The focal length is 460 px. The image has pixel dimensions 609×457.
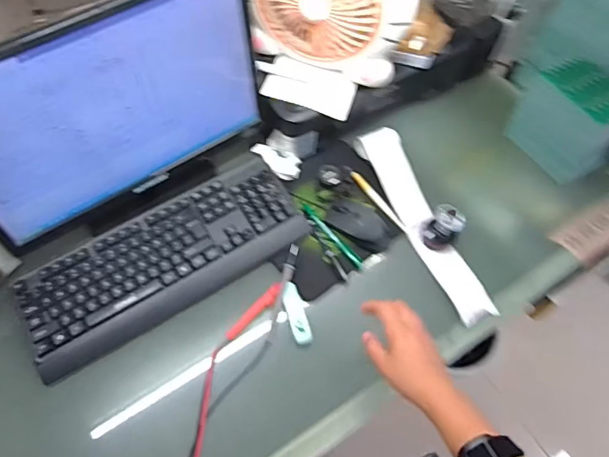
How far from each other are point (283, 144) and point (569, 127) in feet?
1.504

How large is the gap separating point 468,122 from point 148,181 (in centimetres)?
61.2

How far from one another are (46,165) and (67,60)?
158 mm

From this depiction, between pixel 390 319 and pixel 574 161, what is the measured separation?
0.447 m

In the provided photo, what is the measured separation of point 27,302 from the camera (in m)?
0.643

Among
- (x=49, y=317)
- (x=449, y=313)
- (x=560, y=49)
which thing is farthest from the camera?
(x=560, y=49)

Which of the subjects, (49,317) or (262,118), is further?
(262,118)

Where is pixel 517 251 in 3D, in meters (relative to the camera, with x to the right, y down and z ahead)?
(0.336, 0.032, 0.789)

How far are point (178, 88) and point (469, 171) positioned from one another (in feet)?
1.919

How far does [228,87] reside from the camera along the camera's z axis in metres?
0.677

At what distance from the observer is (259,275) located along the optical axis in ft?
2.407

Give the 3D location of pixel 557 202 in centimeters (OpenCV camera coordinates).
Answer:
(44.6, -5.1, 87.6)

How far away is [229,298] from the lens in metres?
0.726

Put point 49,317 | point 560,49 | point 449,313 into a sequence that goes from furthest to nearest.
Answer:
point 560,49
point 449,313
point 49,317

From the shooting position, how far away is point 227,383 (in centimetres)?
65.2

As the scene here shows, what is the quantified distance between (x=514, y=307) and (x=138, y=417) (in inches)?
23.60

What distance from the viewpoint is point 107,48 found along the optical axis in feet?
1.709

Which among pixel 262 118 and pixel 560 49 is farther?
pixel 560 49

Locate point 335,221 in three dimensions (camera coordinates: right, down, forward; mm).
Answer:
(46, -13, 742)

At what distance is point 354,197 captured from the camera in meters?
0.782

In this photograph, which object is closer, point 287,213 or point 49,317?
point 49,317

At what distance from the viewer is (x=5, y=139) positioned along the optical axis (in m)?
0.525

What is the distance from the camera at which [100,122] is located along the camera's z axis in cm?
59.4
